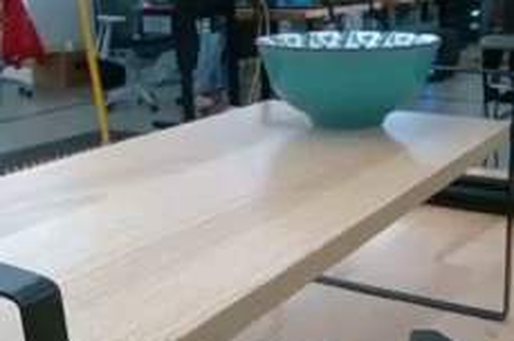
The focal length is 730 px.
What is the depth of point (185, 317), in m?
0.250
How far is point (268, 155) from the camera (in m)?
0.440
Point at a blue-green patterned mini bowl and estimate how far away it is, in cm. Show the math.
Location: (344, 75)
Opposite edges: (270, 80), (425, 80)
Apparent span = 425 − 270 = 155 px
True span ≈ 10.1 cm
Depth = focal length × true span / apparent span = 730 × 10.1 / 155 = 47.6 cm
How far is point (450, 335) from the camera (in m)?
0.543
